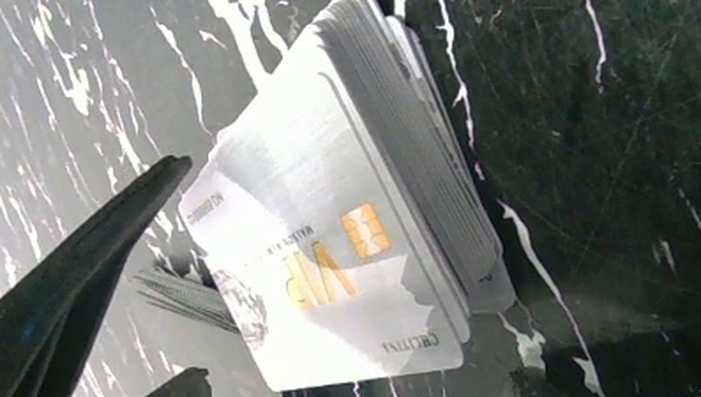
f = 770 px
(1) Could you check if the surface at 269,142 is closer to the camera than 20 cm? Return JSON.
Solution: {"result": true}
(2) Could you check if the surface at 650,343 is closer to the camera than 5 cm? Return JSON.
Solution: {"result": false}
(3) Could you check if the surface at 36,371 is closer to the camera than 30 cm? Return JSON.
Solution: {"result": true}
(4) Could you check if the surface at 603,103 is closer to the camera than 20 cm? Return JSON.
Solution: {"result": true}
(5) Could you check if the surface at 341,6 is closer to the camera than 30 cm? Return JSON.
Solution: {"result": true}
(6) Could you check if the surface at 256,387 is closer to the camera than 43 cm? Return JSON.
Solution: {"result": true}
